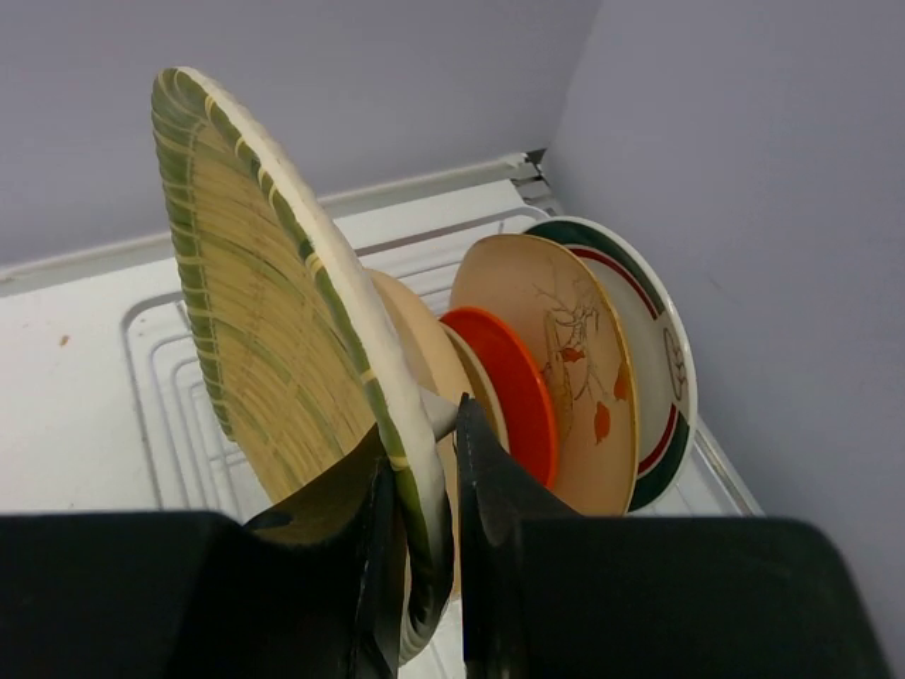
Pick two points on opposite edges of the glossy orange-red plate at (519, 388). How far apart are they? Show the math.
True span ≈ 11.5 cm
Edge pixels: (470, 307), (555, 469)
Apparent span = √((555 − 470)² + (469 − 307)²) = 183 px
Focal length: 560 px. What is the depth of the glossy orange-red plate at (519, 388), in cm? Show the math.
Distance from the camera = focal length × true span / apparent span = 560 × 11.5 / 183 = 35.2 cm
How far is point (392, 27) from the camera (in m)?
0.432
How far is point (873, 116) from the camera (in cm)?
32.8
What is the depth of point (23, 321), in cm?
44.0
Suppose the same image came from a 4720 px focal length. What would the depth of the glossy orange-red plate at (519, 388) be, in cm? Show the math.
Distance from the camera = focal length × true span / apparent span = 4720 × 11.5 / 183 = 296.6 cm
